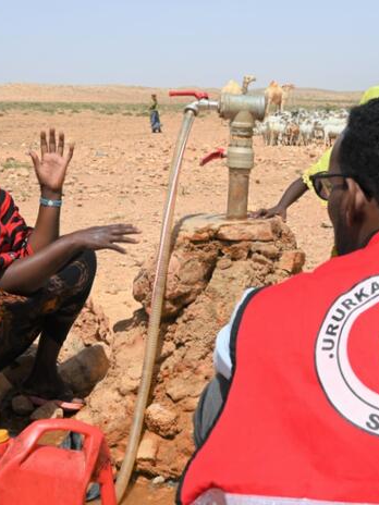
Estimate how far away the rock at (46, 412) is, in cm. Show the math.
Endpoints: (30, 416), (64, 412)
True size ≈ 14.8 cm
Apparent size = √((64 - 30)² + (416 - 412)²) = 34 px
Focal length ≈ 790 px
Distance = focal length × true size / apparent size = 790 × 14.8 / 34 = 343.9 cm
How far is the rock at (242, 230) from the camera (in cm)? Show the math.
Endpoints: (216, 234), (274, 234)
True size ≈ 22.0 cm
Apparent size = 274 - 216 = 58 px
Distance = focal length × true size / apparent size = 790 × 22.0 / 58 = 299.7 cm
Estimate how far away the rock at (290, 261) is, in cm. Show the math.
Endpoints: (278, 262), (305, 262)
True size ≈ 10.6 cm
Apparent size = 305 - 278 = 27 px
Distance = focal length × true size / apparent size = 790 × 10.6 / 27 = 310.1 cm
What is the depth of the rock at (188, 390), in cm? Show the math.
Endpoints: (166, 388), (202, 389)
True size ≈ 13.7 cm
Apparent size = √((202 - 166)² + (389 - 388)²) = 36 px
Distance = focal length × true size / apparent size = 790 × 13.7 / 36 = 300.6 cm
